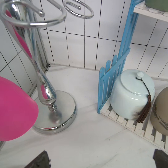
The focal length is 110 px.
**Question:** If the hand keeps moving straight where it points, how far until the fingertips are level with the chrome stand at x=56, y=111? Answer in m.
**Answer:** Close to 0.216m.

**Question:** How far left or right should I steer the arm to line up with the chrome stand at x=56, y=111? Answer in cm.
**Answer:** Maybe 13.6cm to the left.

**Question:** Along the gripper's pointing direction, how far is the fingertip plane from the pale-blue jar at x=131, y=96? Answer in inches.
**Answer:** About 7.6in.

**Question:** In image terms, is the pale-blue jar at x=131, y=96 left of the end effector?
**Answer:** No.

